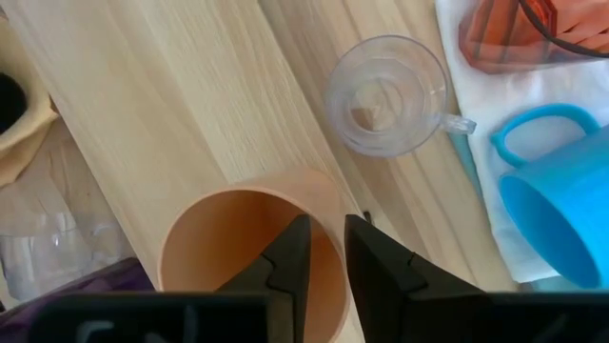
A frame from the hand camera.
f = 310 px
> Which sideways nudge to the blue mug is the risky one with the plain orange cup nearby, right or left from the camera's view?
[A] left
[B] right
A
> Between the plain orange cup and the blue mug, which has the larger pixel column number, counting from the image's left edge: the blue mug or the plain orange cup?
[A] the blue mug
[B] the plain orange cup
A
